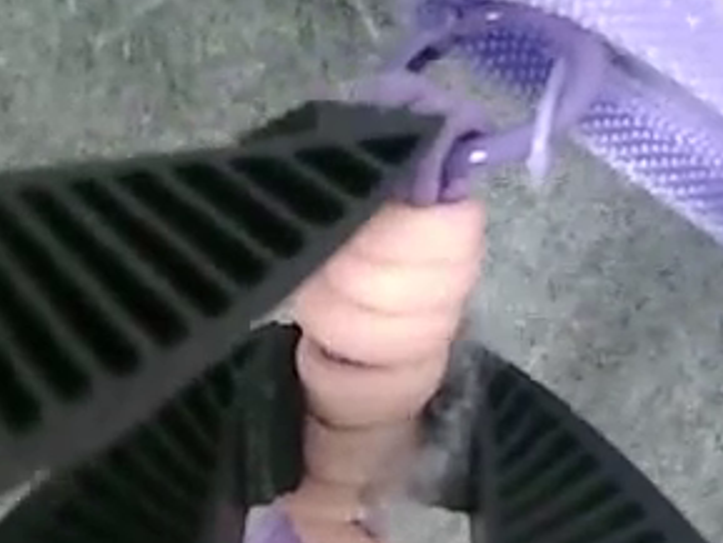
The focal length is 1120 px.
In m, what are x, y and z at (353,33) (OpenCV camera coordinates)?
(-0.002, -0.052, 0.243)

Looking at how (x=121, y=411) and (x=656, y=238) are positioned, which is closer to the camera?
(x=121, y=411)

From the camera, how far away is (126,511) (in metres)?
0.10

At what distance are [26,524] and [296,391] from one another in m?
0.03

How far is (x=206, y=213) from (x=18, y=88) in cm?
17.3

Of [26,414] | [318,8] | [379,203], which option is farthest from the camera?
[318,8]

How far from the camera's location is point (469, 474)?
116 millimetres

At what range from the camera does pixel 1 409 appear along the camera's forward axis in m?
0.08

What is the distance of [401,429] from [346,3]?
141mm

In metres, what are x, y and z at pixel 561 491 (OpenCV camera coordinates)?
(0.018, 0.020, 0.105)

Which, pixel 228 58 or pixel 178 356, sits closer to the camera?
pixel 178 356

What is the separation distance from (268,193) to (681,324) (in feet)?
0.59

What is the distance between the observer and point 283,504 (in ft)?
0.42

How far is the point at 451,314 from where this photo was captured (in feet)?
0.39

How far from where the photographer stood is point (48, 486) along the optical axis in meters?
0.10

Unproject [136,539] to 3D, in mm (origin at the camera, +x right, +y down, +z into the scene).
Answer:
(-19, 23, 100)

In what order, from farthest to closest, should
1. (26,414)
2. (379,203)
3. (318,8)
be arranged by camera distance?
(318,8) > (379,203) > (26,414)

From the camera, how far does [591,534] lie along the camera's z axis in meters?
0.10

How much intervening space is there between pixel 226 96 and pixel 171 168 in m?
0.16

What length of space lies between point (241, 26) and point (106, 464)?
0.15 metres

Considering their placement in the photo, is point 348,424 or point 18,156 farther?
point 18,156

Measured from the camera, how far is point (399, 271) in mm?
112

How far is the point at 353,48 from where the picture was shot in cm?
24.4
